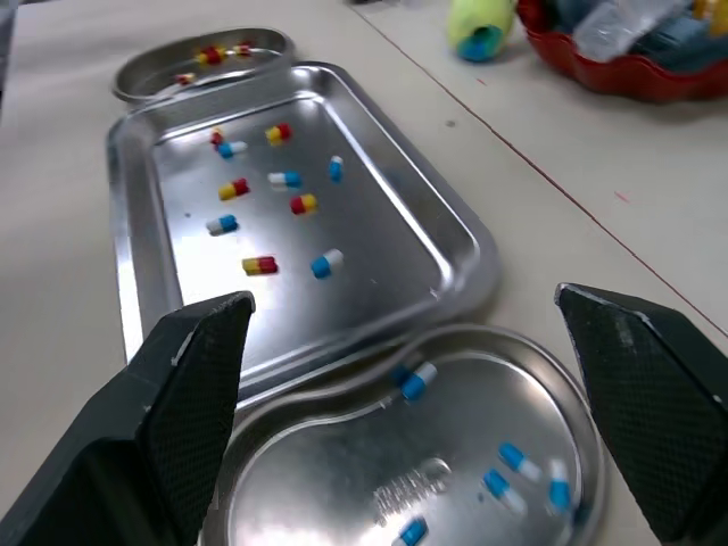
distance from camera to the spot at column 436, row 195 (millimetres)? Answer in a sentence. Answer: In camera coordinates, the spot at column 436, row 195 has a depth of 285 mm.
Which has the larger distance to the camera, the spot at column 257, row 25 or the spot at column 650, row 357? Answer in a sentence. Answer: As for the spot at column 257, row 25 and the spot at column 650, row 357, the farther away is the spot at column 257, row 25.
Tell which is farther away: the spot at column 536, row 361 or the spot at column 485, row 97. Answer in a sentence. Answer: Ranking the spot at column 536, row 361 and the spot at column 485, row 97 by depth, the farther comes out as the spot at column 485, row 97.
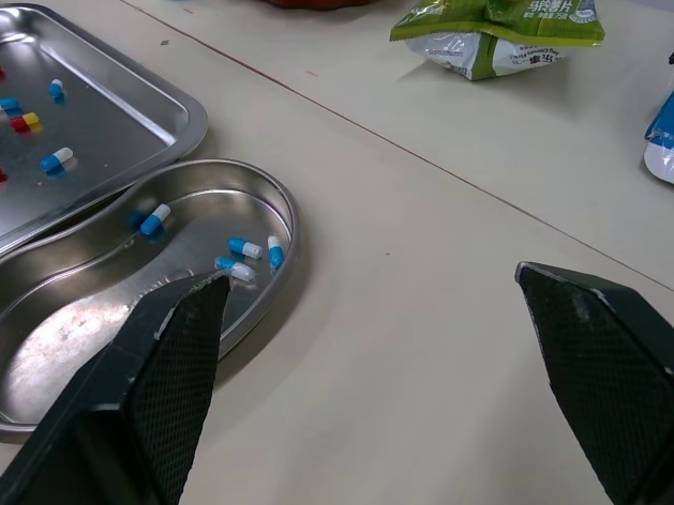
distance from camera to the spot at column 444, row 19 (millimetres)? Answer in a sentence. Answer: In camera coordinates, the spot at column 444, row 19 has a depth of 315 mm.
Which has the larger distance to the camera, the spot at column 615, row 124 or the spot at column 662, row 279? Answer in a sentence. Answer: As for the spot at column 615, row 124 and the spot at column 662, row 279, the farther away is the spot at column 615, row 124.
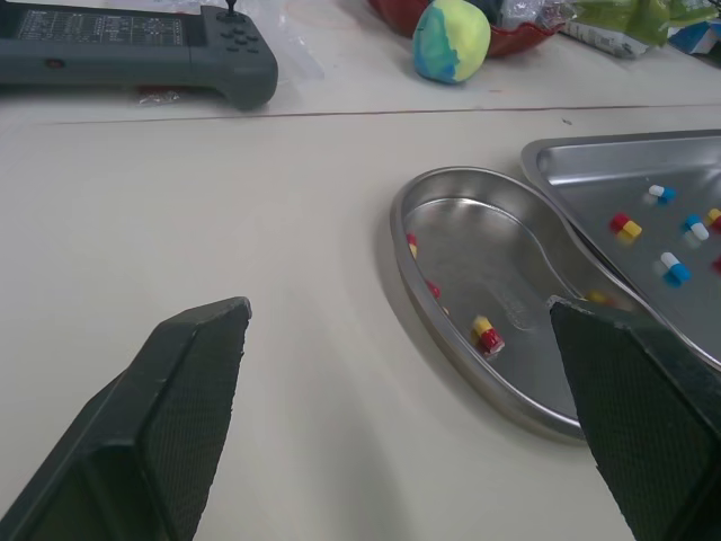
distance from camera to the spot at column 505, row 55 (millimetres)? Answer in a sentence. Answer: In camera coordinates, the spot at column 505, row 55 has a depth of 474 mm.
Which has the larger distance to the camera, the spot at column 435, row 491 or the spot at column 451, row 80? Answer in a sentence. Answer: As for the spot at column 435, row 491 and the spot at column 451, row 80, the farther away is the spot at column 451, row 80.
